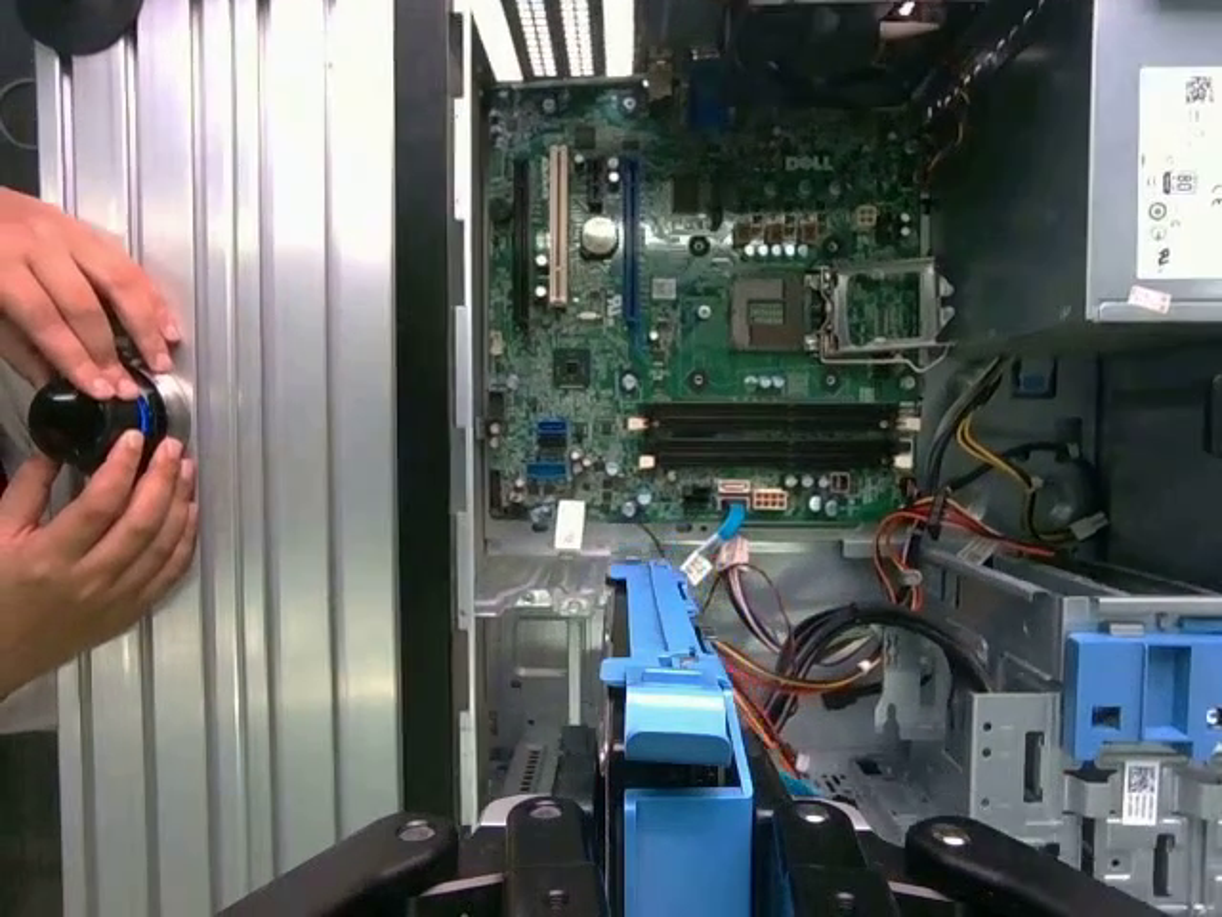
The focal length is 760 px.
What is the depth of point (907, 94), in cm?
37.5
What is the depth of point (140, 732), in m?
0.46
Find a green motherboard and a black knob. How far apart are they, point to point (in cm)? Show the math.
Green motherboard: at (701, 291), depth ≈ 42.9 cm
Black knob: at (73, 428), depth ≈ 40.4 cm
Gap in the image plane ≈ 35.1 cm
Depth gap = 42.9 - 40.4 = 2.5 cm
Distance = sqrt(gap in the image plane^2 + depth gap^2) = sqrt(35.1^2 + 2.5^2) = 35.2 cm
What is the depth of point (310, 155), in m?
0.44
